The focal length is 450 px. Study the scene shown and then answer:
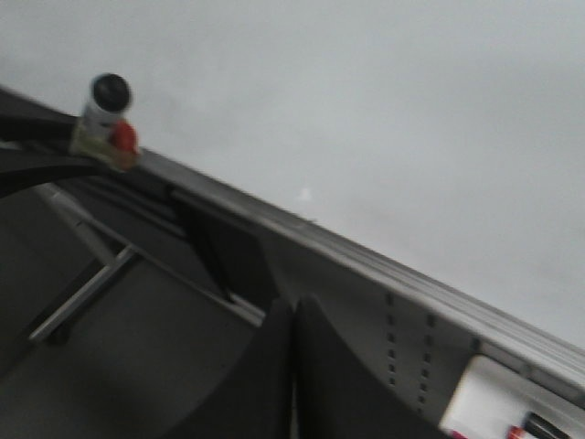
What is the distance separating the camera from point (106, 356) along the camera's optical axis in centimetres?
126.9

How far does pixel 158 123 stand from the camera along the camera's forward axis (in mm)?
390

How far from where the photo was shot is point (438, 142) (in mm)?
270

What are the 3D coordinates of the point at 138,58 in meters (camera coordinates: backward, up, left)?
(-0.398, 0.134, 0.140)

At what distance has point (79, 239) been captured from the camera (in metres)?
1.25

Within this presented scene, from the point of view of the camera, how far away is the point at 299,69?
1.044ft

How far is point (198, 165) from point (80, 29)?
20.6 cm

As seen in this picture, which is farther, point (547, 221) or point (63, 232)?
point (63, 232)

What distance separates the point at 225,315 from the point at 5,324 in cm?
57.2

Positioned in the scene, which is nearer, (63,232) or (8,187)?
(8,187)

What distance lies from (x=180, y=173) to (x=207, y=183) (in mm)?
31

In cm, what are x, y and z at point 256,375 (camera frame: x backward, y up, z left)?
(-7.7, -2.8, 0.7)

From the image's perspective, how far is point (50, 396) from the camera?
122.7 cm

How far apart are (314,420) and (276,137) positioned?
27.3 centimetres

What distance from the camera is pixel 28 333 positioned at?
1.26 meters

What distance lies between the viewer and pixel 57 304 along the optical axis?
128.6 centimetres

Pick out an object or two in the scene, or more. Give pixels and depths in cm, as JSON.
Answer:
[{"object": "held marker", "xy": [105, 113], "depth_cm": 19.4}, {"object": "ledge", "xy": [365, 261], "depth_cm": 29.1}]

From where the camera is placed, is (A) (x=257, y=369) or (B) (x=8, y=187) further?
(B) (x=8, y=187)
